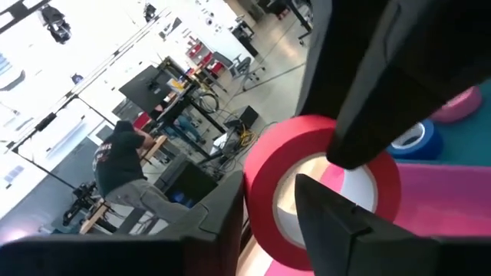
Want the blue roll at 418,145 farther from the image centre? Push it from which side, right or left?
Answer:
left
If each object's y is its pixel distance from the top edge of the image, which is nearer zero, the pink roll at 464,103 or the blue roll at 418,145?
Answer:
the pink roll
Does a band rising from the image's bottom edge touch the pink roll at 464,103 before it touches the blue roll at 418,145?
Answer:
no
